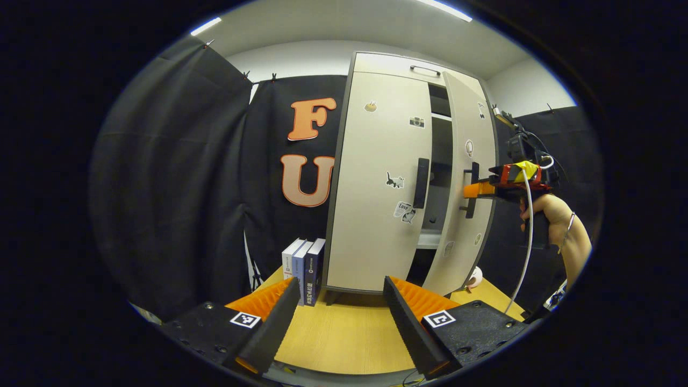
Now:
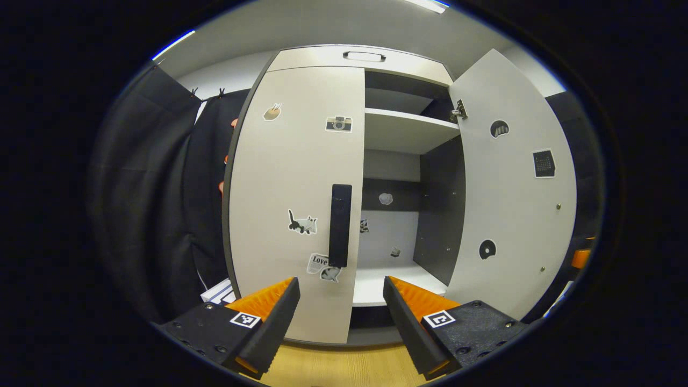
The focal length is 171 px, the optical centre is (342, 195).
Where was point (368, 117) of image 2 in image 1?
[434, 119]
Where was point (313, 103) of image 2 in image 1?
[398, 105]
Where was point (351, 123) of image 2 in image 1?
[424, 122]
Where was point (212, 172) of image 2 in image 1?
[269, 148]
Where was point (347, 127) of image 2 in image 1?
[421, 124]
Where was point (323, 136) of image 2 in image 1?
[407, 129]
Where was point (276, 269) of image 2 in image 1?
[370, 216]
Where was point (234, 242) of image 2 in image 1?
[340, 196]
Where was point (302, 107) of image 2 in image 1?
[392, 107]
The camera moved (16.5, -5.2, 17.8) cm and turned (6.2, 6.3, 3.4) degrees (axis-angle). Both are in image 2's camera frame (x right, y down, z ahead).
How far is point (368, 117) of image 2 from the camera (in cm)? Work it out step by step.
Match in image 1: (434, 119)
Lens distortion: too large to triangulate
Estimated depth ~ 33.9 cm
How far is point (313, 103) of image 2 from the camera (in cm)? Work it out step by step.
Match in image 1: (398, 105)
Lens distortion: too large to triangulate
Estimated depth ~ 30.9 cm
